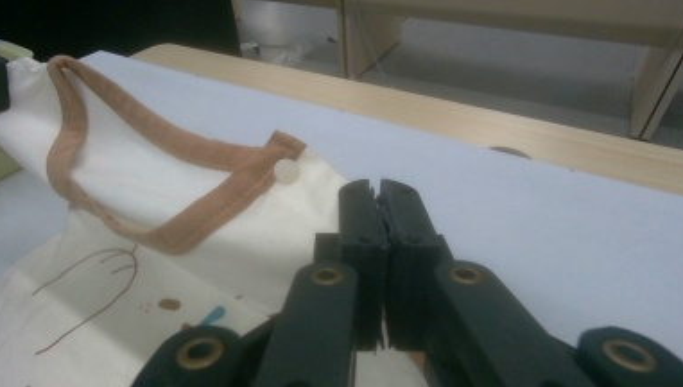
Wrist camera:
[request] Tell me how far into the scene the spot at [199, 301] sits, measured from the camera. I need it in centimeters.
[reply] 22.4 cm
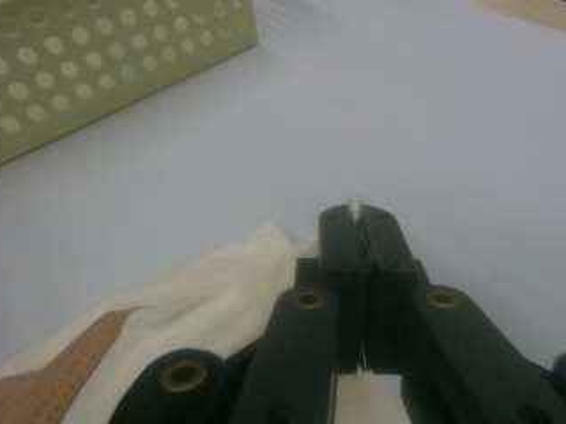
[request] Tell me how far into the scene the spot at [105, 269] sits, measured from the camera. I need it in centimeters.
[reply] 19.1 cm
